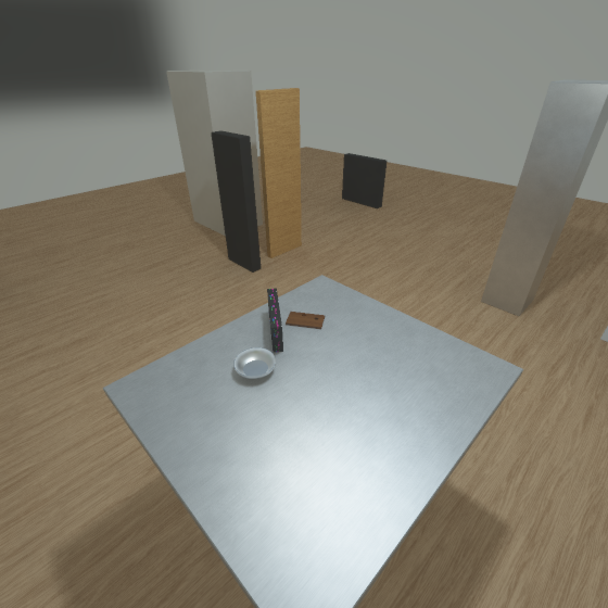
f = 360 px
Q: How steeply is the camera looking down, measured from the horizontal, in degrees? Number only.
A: 34
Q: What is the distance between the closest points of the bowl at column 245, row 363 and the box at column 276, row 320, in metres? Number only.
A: 0.025
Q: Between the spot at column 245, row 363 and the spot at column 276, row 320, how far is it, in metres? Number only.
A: 0.147
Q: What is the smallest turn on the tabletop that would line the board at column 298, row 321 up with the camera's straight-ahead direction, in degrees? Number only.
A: 77
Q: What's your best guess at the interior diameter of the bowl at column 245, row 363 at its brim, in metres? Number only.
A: 0.112
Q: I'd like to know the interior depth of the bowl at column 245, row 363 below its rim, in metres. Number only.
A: 0.027
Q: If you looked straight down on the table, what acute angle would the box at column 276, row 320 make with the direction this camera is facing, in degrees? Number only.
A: 8
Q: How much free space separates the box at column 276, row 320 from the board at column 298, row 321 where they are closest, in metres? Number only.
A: 0.018
